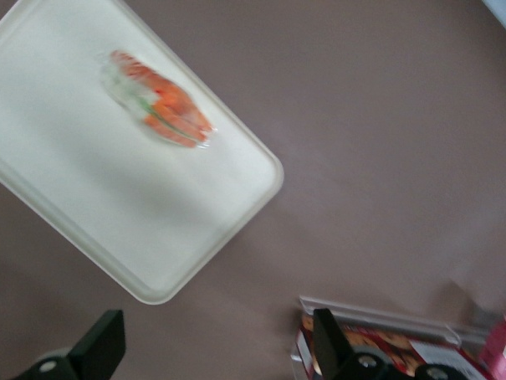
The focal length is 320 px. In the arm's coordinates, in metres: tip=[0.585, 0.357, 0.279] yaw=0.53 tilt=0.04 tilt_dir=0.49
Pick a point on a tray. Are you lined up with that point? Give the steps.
Tray: at (148, 205)
Spot straight below the gripper: (226, 213)
Gap right in the image ≈ -0.104 m
Gap up in the image ≈ 0.014 m
Image right, in the arm's axes = (cos(yaw), sin(yaw)) = (cos(0.53), sin(0.53)) = (0.863, 0.506)
Image up, in the arm's axes = (-sin(yaw), cos(yaw)) = (-0.506, 0.863)
Move = gap right × image right + gap up × image up = -0.104 × (0.863, 0.506) + 0.014 × (-0.506, 0.863) = (-0.097, -0.041) m
Goal = tip + move = (0.585, 0.357) + (-0.097, -0.041) = (0.488, 0.316) m
Length of the move = √((-0.097)² + (-0.041)²) = 0.105 m
Lined up (within 0.02 m)? 0.105 ≥ 0.02, so no
